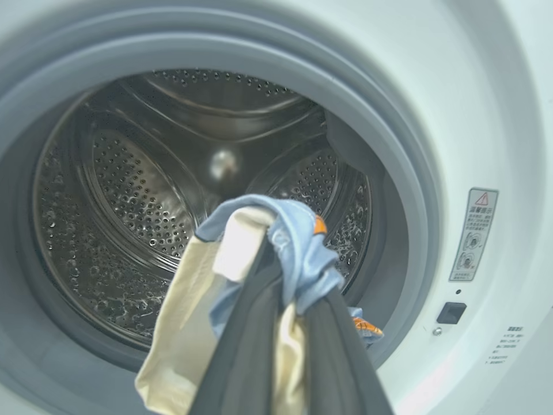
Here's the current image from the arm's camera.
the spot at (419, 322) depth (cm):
23.4
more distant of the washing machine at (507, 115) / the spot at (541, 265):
spot at (541, 265)
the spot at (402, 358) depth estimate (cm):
25.1
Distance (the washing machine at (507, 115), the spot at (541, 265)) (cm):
13.4
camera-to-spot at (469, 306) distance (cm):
23.0
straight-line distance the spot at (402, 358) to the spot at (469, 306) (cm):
7.6
